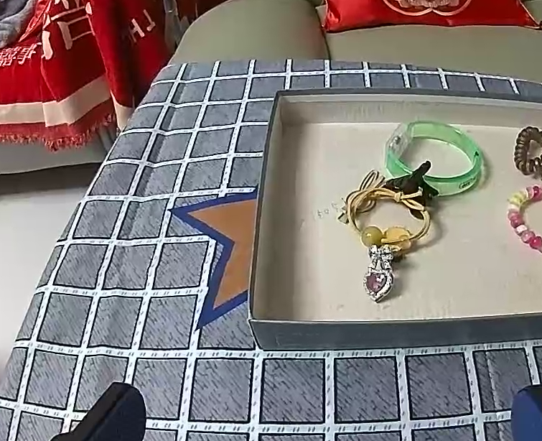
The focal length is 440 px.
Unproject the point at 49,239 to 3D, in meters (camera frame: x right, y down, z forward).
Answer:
(-0.597, 0.039, 1.087)

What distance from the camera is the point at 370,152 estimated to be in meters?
0.336

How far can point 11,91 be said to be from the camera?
86.6 cm

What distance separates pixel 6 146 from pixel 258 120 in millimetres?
905

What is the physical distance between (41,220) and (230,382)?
1.108 meters

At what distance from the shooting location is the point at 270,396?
22.3 centimetres

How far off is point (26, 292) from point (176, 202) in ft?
2.879

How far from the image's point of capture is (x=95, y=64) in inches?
31.28

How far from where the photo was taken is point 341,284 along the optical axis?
261mm

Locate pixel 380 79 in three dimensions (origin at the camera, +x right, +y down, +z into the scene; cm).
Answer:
(10.6, -14.3, 41.9)

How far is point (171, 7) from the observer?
0.699 metres

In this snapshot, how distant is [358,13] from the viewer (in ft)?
2.397

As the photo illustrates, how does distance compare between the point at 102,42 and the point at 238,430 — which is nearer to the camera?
the point at 238,430

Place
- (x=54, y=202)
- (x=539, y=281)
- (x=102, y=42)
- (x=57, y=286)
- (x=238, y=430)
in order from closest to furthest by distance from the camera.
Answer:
1. (x=238, y=430)
2. (x=539, y=281)
3. (x=57, y=286)
4. (x=102, y=42)
5. (x=54, y=202)

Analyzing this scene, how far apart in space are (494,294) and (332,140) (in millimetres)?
178

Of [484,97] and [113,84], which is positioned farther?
[113,84]

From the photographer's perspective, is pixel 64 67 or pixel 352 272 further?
pixel 64 67

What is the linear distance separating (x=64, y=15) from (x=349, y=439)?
2.747 ft

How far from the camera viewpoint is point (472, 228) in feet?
0.905

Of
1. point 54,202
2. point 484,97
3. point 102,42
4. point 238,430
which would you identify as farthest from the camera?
point 54,202

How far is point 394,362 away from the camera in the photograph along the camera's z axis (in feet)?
0.743

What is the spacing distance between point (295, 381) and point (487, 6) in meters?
0.793

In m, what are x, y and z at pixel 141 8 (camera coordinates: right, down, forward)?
(-0.252, -0.397, 0.742)
